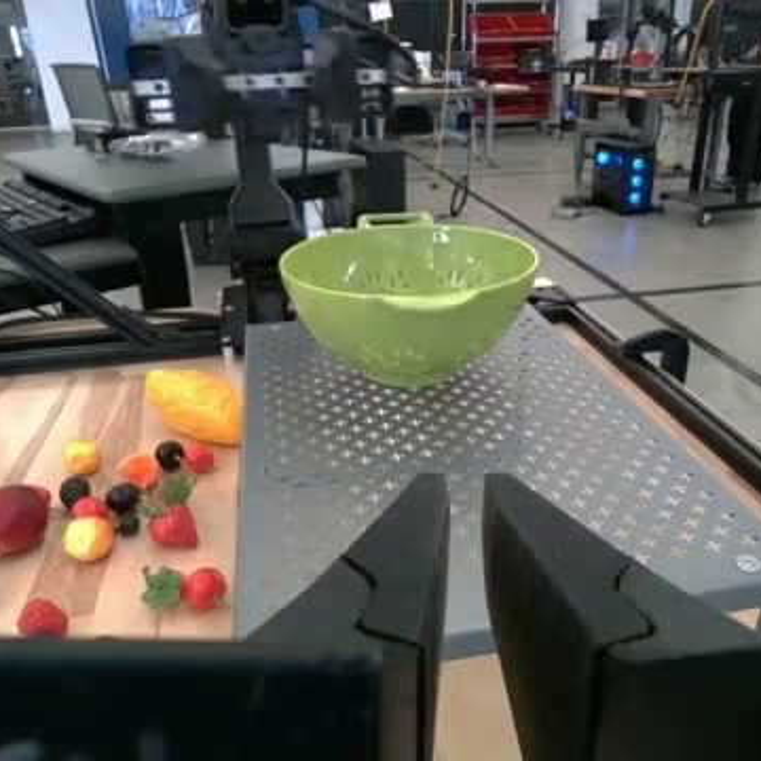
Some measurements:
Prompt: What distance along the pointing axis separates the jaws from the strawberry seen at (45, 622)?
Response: 24.1 centimetres

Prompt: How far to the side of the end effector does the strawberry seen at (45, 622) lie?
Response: 22.8 centimetres to the left

